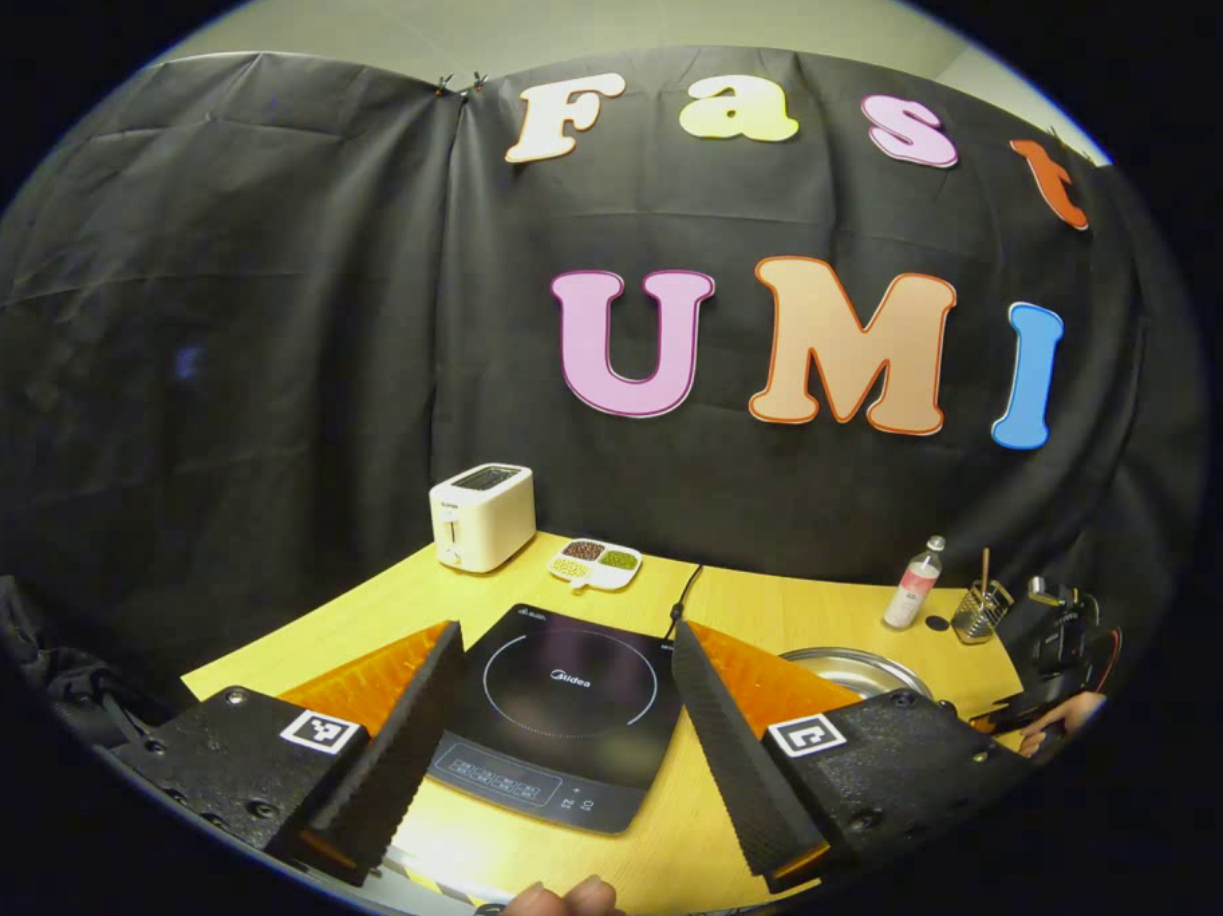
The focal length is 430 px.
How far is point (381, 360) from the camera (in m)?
0.822
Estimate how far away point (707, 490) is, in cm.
73.4
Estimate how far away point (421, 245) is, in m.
0.837
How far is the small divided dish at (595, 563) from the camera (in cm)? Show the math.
Actual size ~ 16.3 cm
Edge pixels: (550, 562), (639, 566)
Size in the image = sqrt((639 - 550)**2 + (566 - 562)**2) = 89 px
Depth = focal length * actual size / size in the image = 430 * 16.3 / 89 = 78.8 cm
